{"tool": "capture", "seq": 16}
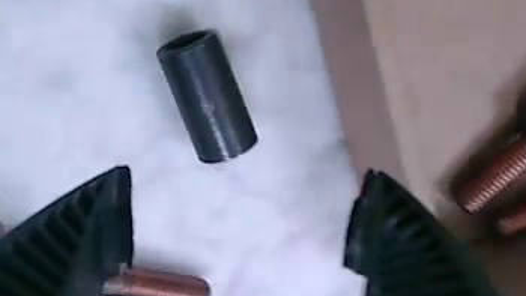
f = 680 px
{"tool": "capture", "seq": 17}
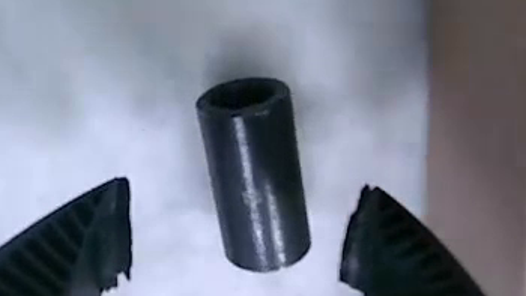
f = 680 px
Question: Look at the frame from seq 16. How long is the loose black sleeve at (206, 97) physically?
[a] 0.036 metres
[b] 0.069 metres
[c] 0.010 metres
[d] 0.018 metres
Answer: [a]

